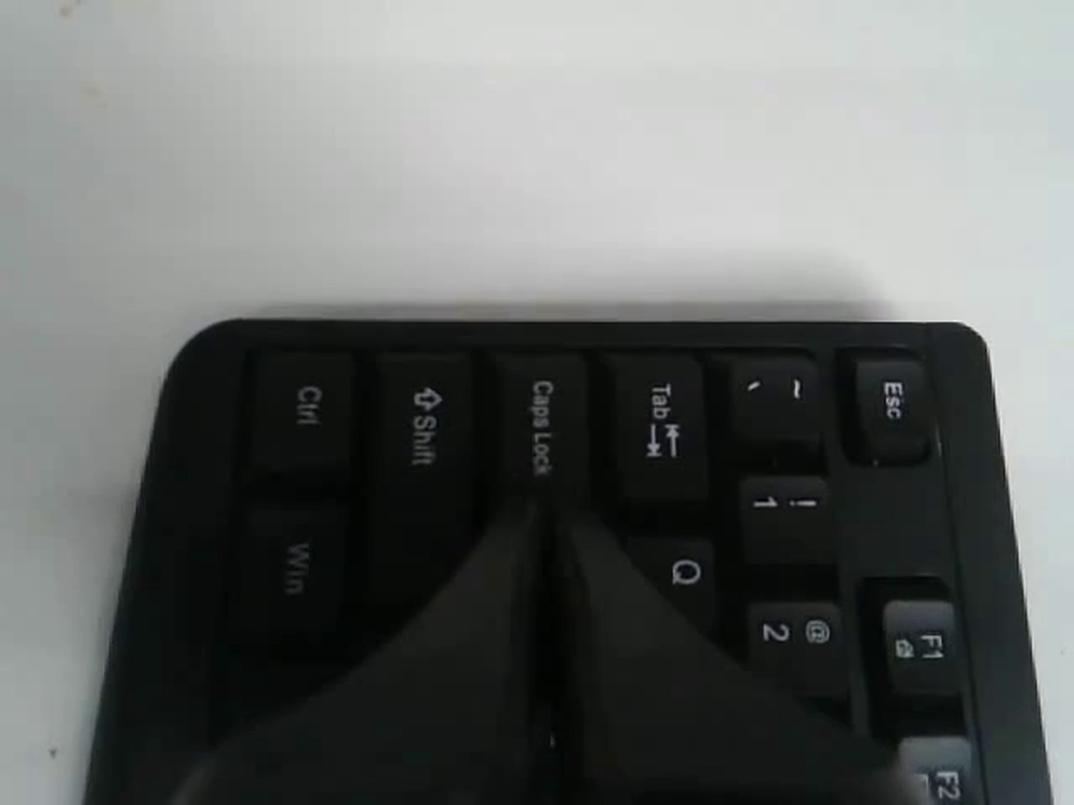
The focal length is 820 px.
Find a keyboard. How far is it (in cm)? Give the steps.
Pixel: (789, 478)
Opposite edges: (128, 562), (1017, 562)
Span in the image = 1017 - 128 = 889 px
Real span ≈ 14.2 cm
Depth = focal length · real span / span in the image = 820 · 14.2 / 889 = 13.1 cm
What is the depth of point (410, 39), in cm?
17.3
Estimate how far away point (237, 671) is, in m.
0.12
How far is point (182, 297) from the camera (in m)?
0.16
